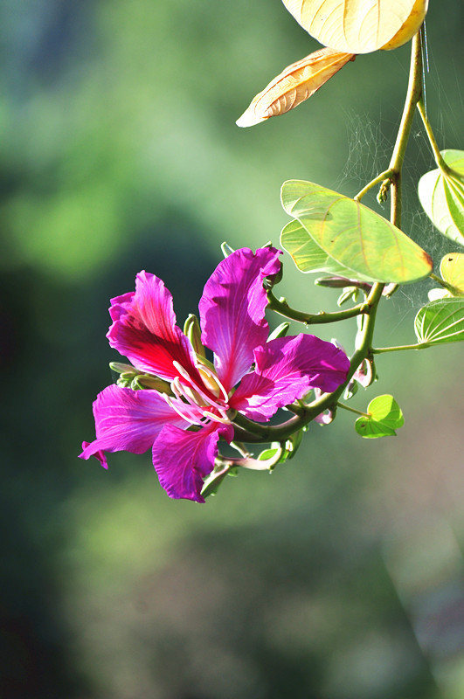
Prompt: how long the bauhinia blossom @ (198,378) in real life
(in cm) Roughly is fine. Digits only.
Response: 12

Prompt: will need to grip the magenta petal @ (236,310), how wide is it
(in cm) Roughly is fine. Digits only.
Response: 3

Prompt: Longest visible extent of the magenta petal @ (236,310) (cm)? Roughly is fine. Digits only.
Response: 6

Prompt: Calculate the distance from the bauhinia blossom @ (198,378) to the green stem @ (374,294). (in cm) Roughly is fine. Digits only.
Response: 9

